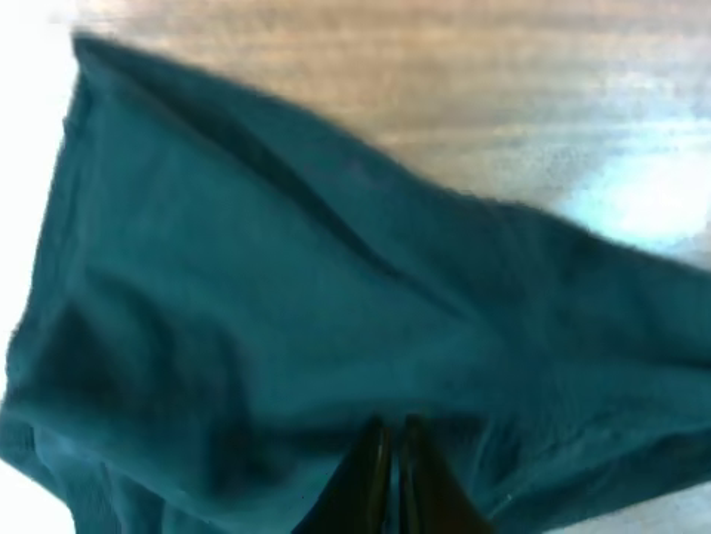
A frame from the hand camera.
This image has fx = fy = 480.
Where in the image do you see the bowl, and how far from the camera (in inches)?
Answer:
Can't see any bowl
